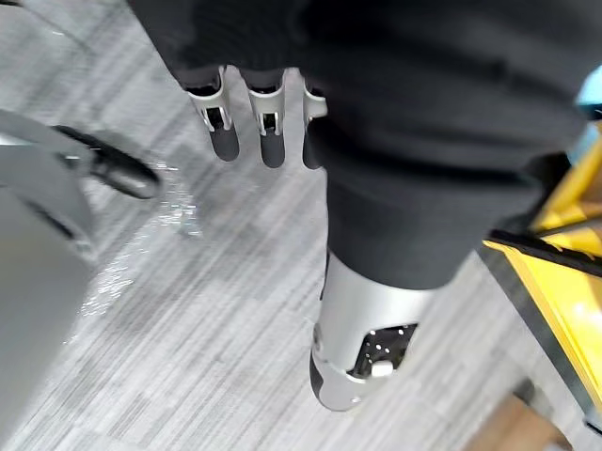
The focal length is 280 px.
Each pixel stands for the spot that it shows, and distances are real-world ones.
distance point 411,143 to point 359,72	19 mm
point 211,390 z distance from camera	700 mm
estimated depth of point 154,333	635 mm
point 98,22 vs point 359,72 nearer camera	point 359,72
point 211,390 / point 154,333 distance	206 mm
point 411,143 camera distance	62 mm
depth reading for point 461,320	874 mm
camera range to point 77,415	616 mm
